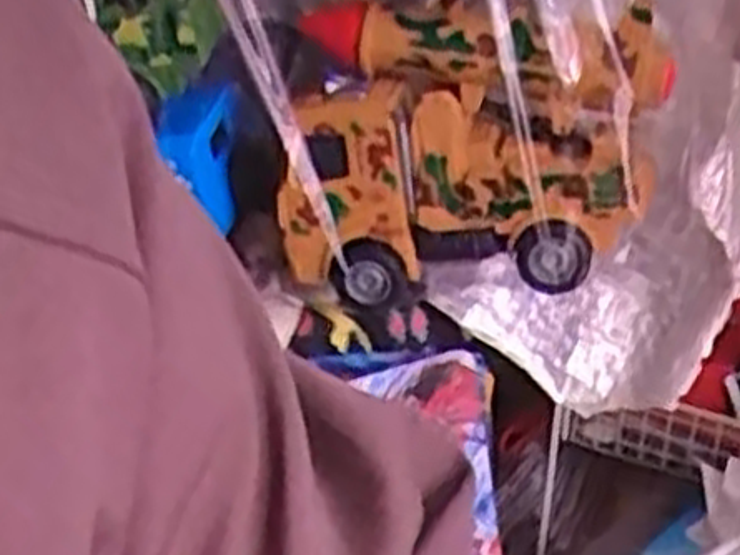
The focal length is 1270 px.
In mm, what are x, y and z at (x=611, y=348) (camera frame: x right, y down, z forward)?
(107, 31, 559)

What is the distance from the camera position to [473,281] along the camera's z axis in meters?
0.56

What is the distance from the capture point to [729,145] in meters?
0.52

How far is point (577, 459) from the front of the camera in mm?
678

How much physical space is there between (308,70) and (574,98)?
10.5 cm

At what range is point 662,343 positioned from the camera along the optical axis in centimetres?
55.7

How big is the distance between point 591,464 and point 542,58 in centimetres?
27.8

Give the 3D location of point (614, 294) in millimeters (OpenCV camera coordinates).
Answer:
(109, 8, 560)

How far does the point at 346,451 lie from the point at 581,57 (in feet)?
0.72

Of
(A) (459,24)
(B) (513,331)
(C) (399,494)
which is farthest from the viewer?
(B) (513,331)

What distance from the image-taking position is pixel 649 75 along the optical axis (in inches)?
18.62

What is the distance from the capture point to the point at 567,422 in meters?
0.67

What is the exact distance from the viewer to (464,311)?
0.57 m

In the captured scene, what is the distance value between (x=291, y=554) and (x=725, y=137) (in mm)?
321

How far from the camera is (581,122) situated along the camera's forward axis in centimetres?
48.5

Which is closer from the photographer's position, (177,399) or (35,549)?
(35,549)

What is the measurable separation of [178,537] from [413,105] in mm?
280

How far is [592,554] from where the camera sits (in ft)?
2.26

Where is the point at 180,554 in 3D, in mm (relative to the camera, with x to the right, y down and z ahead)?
(-37, 54, 247)

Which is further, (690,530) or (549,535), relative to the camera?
(549,535)

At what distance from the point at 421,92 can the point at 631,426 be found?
0.25 m

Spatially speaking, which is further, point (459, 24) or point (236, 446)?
point (459, 24)

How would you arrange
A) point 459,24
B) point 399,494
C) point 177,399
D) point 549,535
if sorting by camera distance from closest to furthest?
point 177,399, point 399,494, point 459,24, point 549,535
